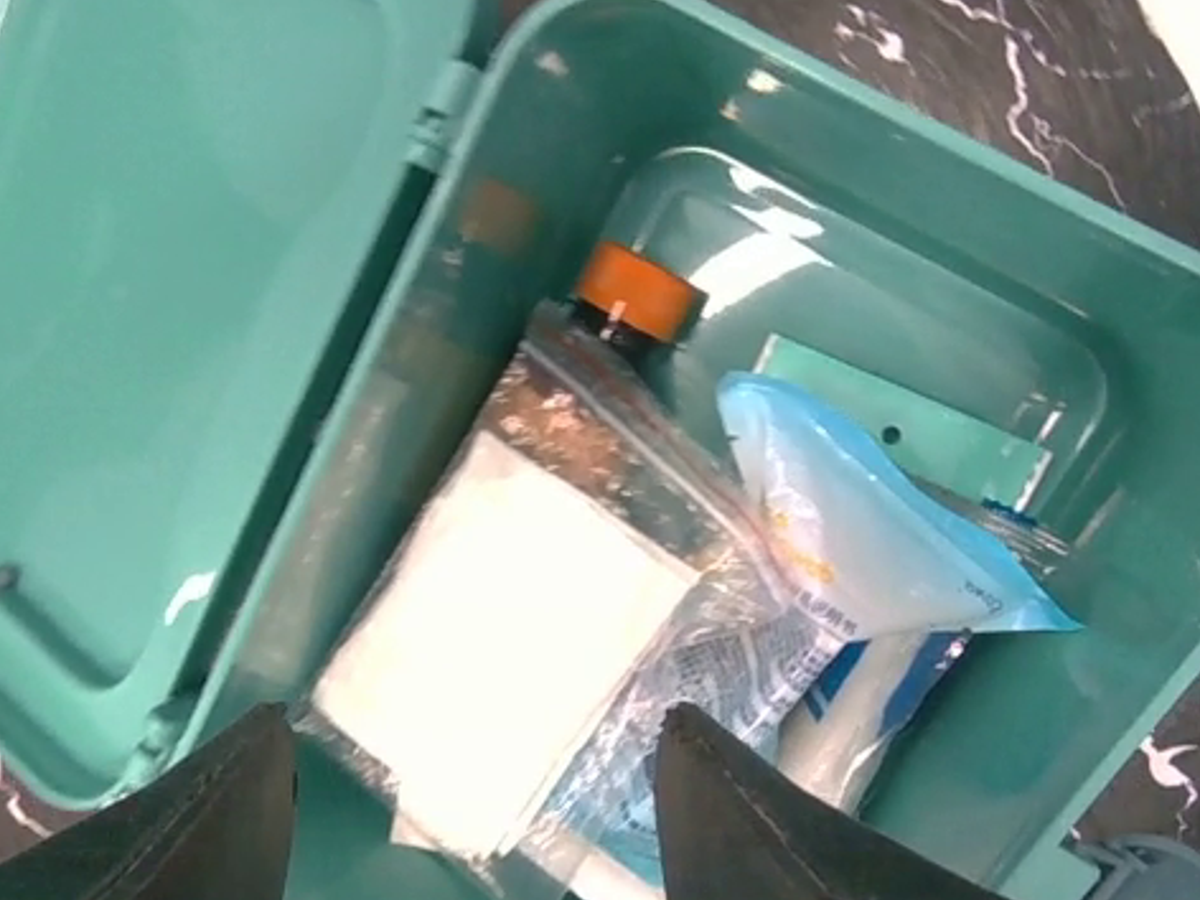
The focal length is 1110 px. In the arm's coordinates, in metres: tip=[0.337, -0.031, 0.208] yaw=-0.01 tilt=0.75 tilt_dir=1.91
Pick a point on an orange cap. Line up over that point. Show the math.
Orange cap: at (629, 286)
Spot straight below the gripper: (621, 575)
Offset right in the image ≈ -0.005 m
Offset up in the image ≈ 0.068 m
Image right, in the arm's axes = (cos(yaw), sin(yaw)) = (cos(-0.01), sin(-0.01)) = (1.000, -0.010)
Image up, in the arm's axes = (-sin(yaw), cos(yaw)) = (0.010, 1.000)
Move = offset right × image right + offset up × image up = -0.005 × (1.000, -0.010) + 0.068 × (0.010, 1.000) = (-0.004, 0.068) m
Target = tip + move = (0.337, -0.031) + (-0.004, 0.068) = (0.333, 0.037) m
Distance to move = √((-0.004)² + 0.068²) = 0.068 m
Lined up already (within 0.02 m)? 0.068 ≥ 0.02, so no
